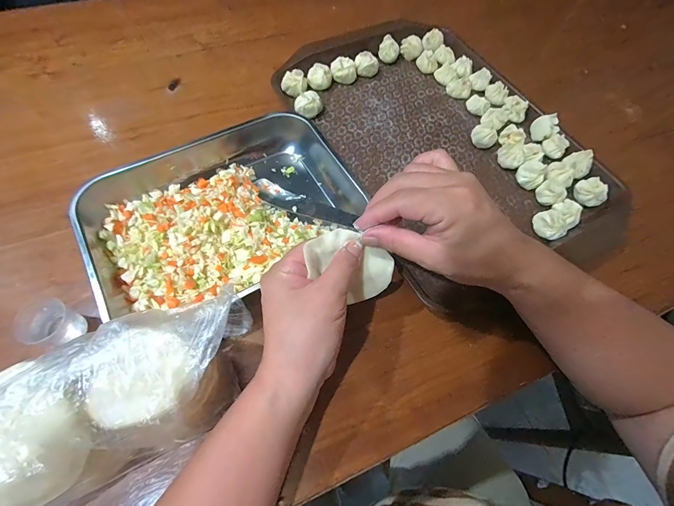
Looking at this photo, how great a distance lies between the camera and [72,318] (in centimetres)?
28.4

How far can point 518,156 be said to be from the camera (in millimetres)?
385

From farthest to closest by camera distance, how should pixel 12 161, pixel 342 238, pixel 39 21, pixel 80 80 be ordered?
pixel 39 21
pixel 80 80
pixel 12 161
pixel 342 238

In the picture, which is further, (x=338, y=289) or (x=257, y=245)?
(x=257, y=245)

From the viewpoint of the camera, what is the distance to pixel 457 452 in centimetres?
52.5

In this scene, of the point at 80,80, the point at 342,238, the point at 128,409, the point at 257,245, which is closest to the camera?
the point at 128,409

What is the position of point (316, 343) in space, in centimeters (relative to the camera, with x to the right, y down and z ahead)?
(-1.4, 5.9, 21.4)

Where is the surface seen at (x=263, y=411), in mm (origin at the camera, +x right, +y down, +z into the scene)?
(-46, 100, 206)

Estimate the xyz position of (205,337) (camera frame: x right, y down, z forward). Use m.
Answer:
(-0.082, 0.052, 0.203)

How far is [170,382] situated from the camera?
19.3cm

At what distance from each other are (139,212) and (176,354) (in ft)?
0.661

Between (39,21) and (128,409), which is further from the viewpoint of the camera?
(39,21)

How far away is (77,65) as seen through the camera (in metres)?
0.460

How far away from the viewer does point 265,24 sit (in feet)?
1.706

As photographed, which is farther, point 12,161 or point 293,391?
point 12,161

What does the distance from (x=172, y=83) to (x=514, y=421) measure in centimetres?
125.4

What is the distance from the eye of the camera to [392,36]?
1.579ft

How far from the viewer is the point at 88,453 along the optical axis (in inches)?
7.95

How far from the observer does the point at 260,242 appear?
31.3cm

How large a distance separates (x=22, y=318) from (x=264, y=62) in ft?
1.381

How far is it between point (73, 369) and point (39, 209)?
0.260 m

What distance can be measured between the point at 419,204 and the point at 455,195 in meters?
0.023

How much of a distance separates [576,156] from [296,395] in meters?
0.414
